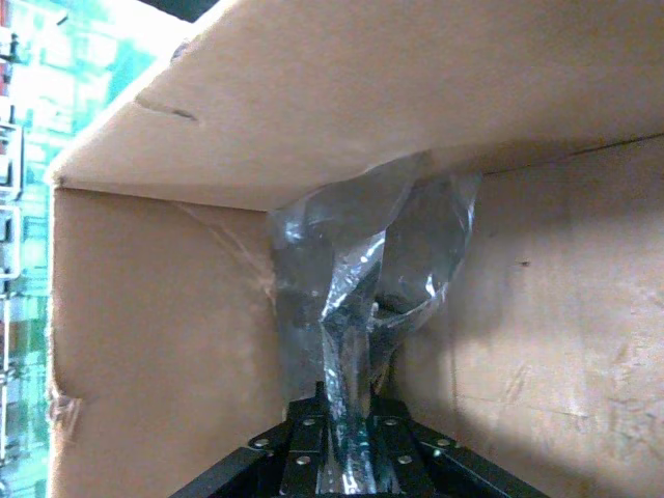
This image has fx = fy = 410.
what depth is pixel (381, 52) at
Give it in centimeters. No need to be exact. 10
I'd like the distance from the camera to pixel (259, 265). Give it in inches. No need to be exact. 11
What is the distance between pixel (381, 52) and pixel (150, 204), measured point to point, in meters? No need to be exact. 0.17
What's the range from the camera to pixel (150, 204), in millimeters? 227
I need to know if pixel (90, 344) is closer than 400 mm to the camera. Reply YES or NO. YES
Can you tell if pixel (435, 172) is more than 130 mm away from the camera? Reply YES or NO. YES
